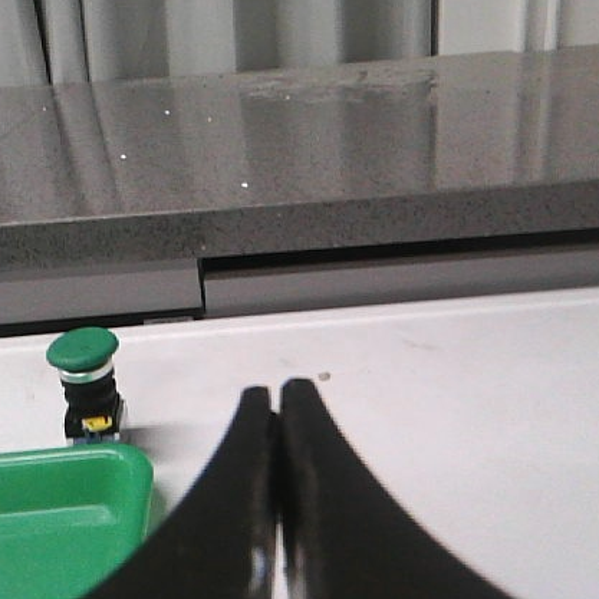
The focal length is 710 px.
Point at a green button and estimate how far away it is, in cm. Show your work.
Position in the image: (82, 349)
Edge pixels: (48, 349), (115, 349)
Size in the image = 115 − 48 = 67 px
True size ≈ 3.7 cm
Depth = focal length × true size ÷ size in the image = 710 × 3.7 ÷ 67 = 39.2 cm
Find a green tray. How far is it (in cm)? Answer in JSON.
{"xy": [28, 526], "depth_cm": 37.5}
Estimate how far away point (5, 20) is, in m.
1.075
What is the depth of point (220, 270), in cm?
57.1
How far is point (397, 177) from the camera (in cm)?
56.3
